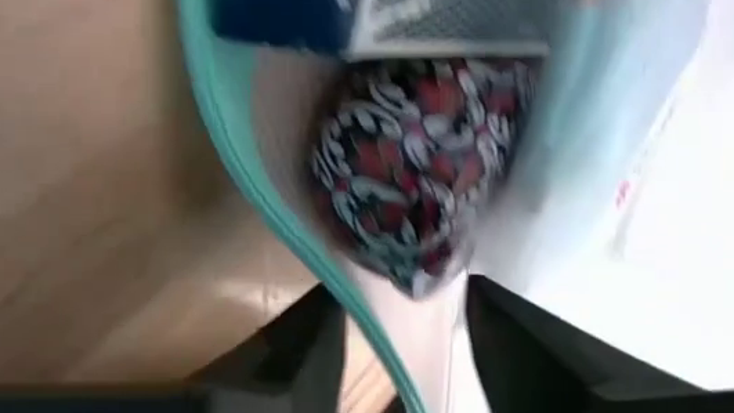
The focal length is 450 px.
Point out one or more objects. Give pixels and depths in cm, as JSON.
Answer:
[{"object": "blue box", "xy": [295, 4], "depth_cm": 6.8}]

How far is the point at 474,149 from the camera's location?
0.295 feet

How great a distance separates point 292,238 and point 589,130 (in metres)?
0.079

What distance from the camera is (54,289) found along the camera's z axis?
65 mm

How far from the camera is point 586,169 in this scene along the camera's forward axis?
0.383 feet

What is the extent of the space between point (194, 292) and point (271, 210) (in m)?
0.027

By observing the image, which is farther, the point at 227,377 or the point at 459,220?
the point at 459,220

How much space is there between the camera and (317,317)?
0.078 meters

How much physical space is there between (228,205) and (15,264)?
0.114 feet

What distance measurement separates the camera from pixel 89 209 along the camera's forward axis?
0.062 m

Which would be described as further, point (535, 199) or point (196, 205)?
point (535, 199)

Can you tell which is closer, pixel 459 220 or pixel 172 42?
pixel 172 42

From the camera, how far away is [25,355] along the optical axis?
0.068 m

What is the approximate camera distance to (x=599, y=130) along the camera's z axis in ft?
0.369

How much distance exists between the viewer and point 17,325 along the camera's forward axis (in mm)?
64

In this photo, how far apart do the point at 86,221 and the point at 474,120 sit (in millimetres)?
69

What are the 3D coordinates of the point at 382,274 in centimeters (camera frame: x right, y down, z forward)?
(0.3, 1.5, 9.8)

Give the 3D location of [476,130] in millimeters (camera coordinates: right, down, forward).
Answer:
(22, -15, 90)
